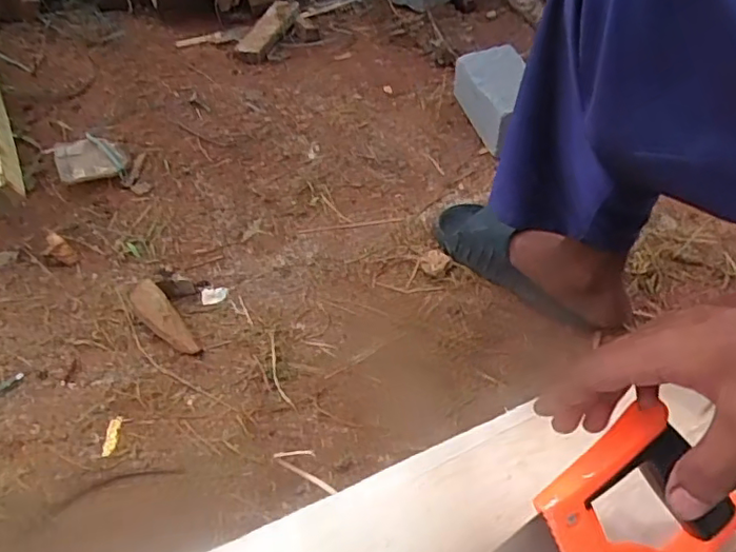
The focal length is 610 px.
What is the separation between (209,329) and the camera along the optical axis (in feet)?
2.668

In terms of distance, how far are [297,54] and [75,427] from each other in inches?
34.74

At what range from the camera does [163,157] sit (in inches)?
40.42

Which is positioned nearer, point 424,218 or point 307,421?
point 307,421

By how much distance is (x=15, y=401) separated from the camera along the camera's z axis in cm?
74.4

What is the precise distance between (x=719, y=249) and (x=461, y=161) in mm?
407

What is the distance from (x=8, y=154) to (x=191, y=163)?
0.265 metres

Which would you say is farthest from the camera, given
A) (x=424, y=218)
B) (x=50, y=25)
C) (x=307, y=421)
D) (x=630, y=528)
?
(x=50, y=25)

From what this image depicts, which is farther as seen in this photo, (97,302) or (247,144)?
(247,144)

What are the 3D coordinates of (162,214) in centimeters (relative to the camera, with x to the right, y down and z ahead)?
(-32.3, -9.7, 95.7)

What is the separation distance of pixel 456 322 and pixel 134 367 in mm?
419

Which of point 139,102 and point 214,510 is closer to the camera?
point 214,510

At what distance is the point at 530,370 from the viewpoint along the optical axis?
2.428 feet

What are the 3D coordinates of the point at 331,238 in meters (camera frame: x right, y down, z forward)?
(-0.056, -0.057, 0.920)

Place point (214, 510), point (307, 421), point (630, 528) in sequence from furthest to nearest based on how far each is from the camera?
point (307, 421) → point (214, 510) → point (630, 528)

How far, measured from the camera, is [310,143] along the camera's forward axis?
1056 mm

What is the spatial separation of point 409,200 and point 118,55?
28.91 inches

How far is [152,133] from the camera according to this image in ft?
3.514

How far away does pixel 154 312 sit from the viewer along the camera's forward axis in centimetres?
80.0

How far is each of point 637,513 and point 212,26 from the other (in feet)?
4.228

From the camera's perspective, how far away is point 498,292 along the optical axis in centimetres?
82.5

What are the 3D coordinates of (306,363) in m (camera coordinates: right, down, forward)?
(-0.077, 0.111, 0.769)

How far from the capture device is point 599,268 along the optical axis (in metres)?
0.709
